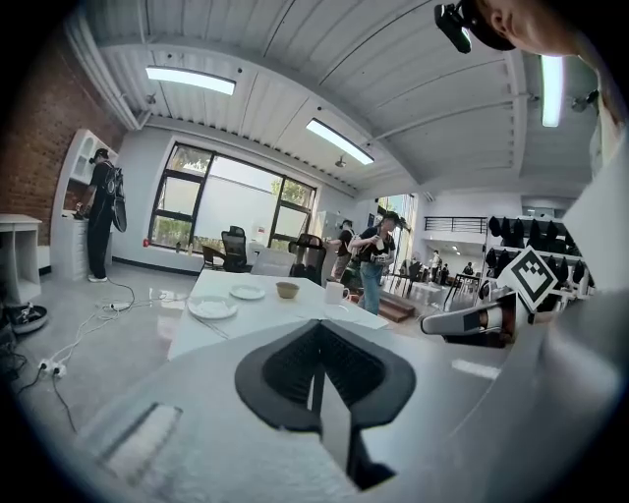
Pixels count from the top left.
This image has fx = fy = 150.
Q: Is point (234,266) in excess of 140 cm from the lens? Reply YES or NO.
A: YES
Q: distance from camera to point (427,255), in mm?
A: Estimated at 5141 mm.
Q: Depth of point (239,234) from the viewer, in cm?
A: Somewhere near 240.9 cm.
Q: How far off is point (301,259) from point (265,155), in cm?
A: Best guess: 242.1 cm.
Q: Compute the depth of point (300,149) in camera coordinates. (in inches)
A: Point (300,149) sits about 108.4 in away.
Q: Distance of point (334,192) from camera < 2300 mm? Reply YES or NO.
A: NO
